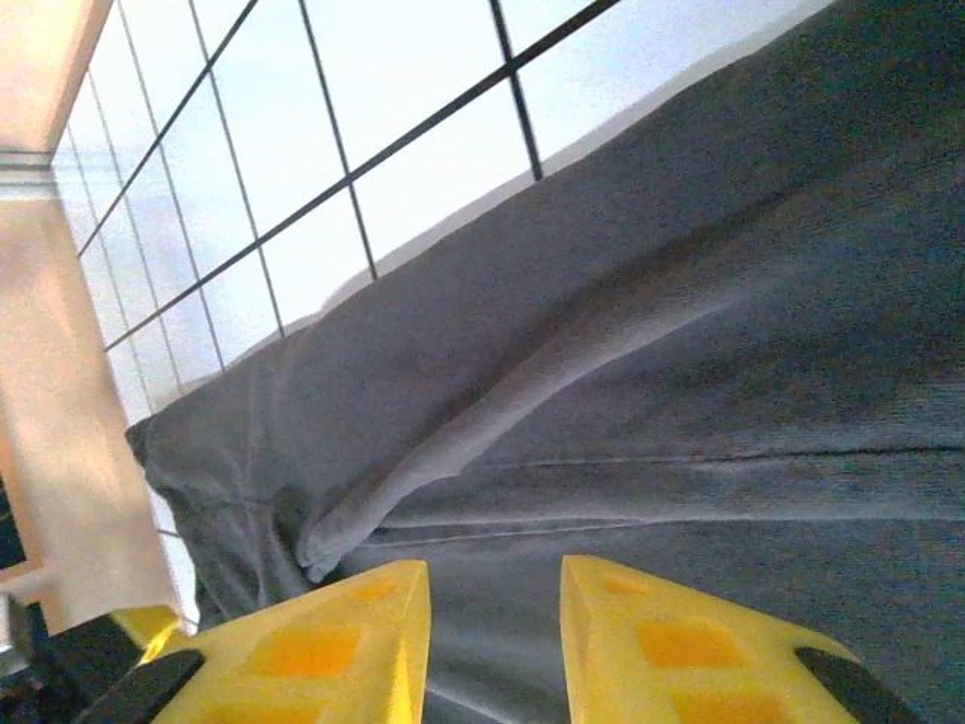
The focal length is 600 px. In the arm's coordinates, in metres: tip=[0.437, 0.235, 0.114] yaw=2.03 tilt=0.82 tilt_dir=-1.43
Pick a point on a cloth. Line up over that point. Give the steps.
Cloth: pixel (679, 365)
Where the gripper would land: (749, 433)
Error right in the picture ≈ -0.021 m
Error up in the picture ≈ 0.016 m
Picture right, in the arm's axes = (cos(yaw), sin(yaw)) = (cos(2.03), sin(2.03)) = (-0.443, 0.896)
Picture up, in the arm's axes = (-sin(yaw), cos(yaw)) = (-0.896, -0.443)
Move = error right × picture right + error up × picture up = -0.021 × (-0.443, 0.896) + 0.016 × (-0.896, -0.443) = (-0.005, -0.026) m
Target = tip + move = (0.437, 0.235) + (-0.005, -0.026) = (0.432, 0.209) m
Distance to move = √((-0.005)² + (-0.026)²) = 0.026 m
Lined up before the move (within 0.02 m)? 0.026 ≥ 0.02, so no
